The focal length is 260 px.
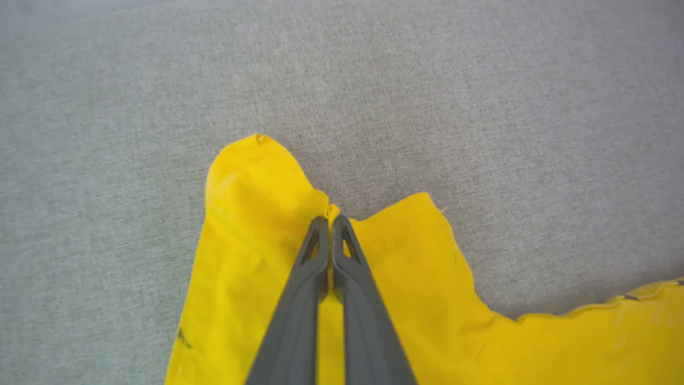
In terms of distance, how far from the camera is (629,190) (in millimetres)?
144

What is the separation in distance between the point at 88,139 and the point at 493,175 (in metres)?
0.224

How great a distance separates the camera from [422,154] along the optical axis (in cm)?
14.2

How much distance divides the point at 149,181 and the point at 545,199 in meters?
0.213

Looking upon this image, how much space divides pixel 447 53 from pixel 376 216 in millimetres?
110

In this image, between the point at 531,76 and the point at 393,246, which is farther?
the point at 531,76

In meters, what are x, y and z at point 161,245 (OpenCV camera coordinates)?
(-0.090, 0.030, 0.129)

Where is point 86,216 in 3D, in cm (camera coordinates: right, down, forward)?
(-13.2, 1.6, 13.1)

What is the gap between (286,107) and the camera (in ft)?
0.477

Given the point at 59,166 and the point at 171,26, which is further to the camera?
the point at 171,26

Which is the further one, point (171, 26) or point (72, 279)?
point (171, 26)

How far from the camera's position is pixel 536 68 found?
159 millimetres

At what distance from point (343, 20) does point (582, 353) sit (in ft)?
0.758

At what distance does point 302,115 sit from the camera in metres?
0.145

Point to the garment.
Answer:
(241, 252)

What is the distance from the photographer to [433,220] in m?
0.135

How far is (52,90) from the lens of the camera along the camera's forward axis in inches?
5.77

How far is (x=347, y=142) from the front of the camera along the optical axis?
142 millimetres
